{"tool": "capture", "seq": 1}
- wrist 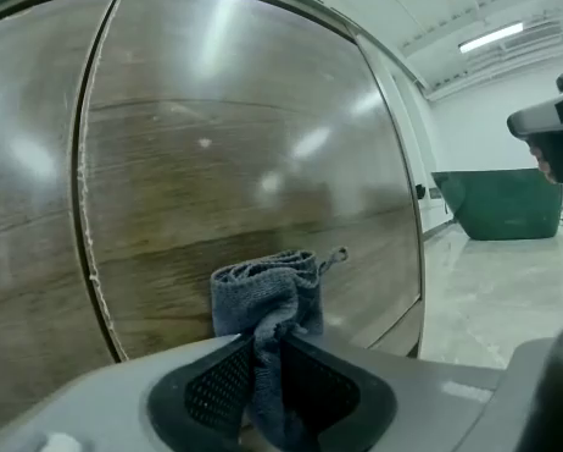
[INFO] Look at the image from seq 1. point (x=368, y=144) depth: 205mm
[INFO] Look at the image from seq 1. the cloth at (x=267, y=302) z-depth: 97mm
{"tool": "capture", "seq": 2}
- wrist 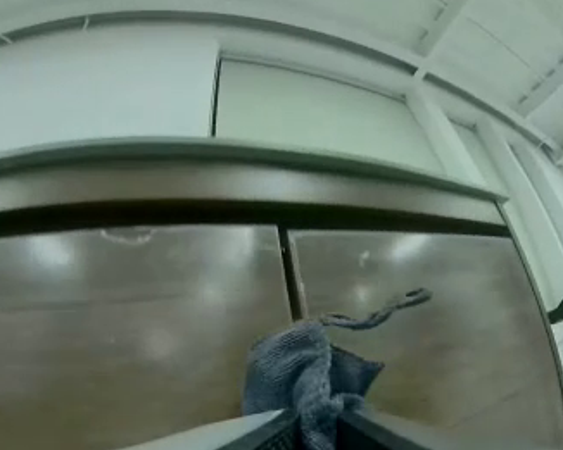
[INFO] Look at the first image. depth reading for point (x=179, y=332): 86mm
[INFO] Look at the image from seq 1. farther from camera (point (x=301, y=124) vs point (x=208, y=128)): point (x=301, y=124)
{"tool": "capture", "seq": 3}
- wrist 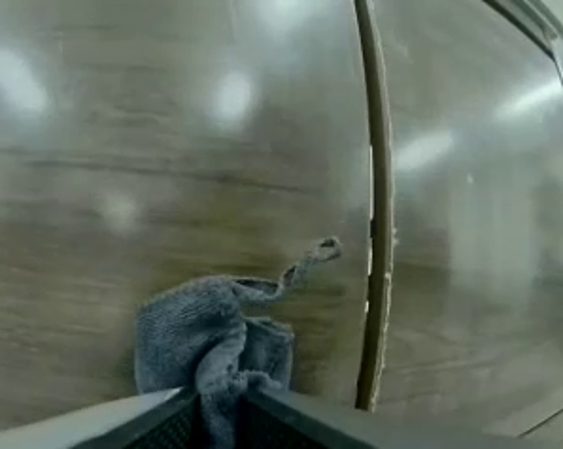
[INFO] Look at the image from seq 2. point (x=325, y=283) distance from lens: 211mm
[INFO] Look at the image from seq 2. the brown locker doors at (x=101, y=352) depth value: 146mm
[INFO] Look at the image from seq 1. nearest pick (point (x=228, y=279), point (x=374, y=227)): point (x=228, y=279)
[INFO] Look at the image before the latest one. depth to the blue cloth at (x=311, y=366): 93mm
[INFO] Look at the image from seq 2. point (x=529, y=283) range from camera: 282mm
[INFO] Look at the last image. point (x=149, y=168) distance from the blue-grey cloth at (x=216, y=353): 91mm
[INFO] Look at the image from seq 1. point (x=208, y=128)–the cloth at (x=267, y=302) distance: 116mm
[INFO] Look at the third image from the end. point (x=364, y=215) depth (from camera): 181mm
